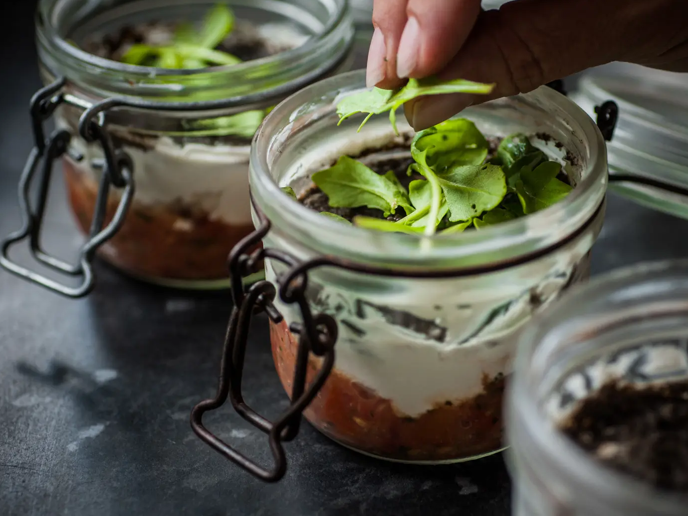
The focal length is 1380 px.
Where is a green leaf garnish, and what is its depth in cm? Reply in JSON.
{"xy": [402, 96], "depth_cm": 36.0}
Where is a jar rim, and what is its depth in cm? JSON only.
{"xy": [422, 245], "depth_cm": 34.0}
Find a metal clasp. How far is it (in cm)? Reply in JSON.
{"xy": [236, 344], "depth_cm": 37.0}
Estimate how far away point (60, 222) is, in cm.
51.9
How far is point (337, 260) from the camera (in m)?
0.34
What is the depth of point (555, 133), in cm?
41.5
